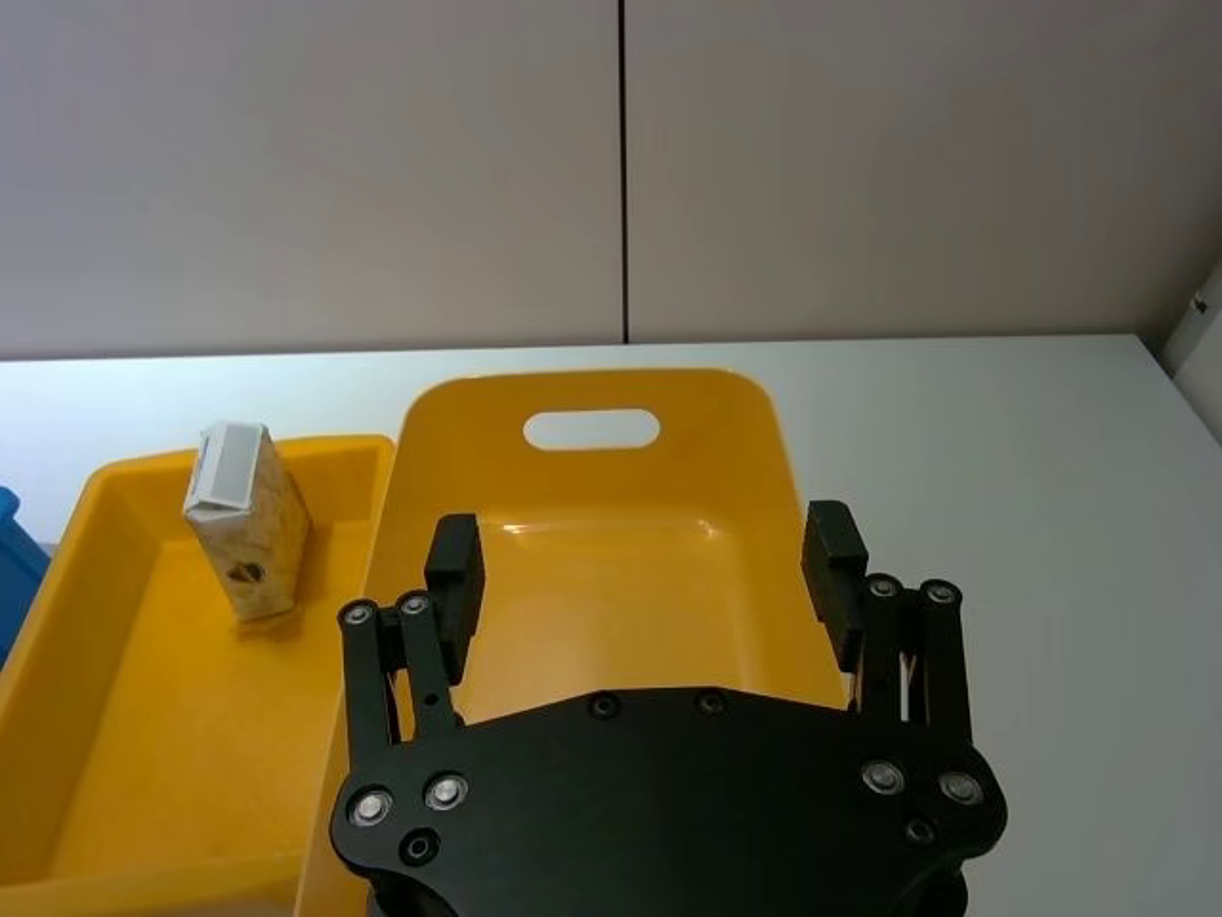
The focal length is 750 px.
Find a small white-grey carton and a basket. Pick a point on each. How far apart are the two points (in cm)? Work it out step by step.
Small white-grey carton: at (251, 526), depth ≈ 40.9 cm
Basket: at (590, 430), depth ≈ 57.6 cm
Gap across the image ≈ 19.0 cm
Depth gap = 57.6 - 40.9 = 16.7 cm
Total distance = sqrt(gap across the image^2 + depth gap^2) = sqrt(19.0^2 + 16.7^2) = 25.3 cm
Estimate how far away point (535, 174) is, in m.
0.519
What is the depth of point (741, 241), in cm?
55.7
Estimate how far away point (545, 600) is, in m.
0.473
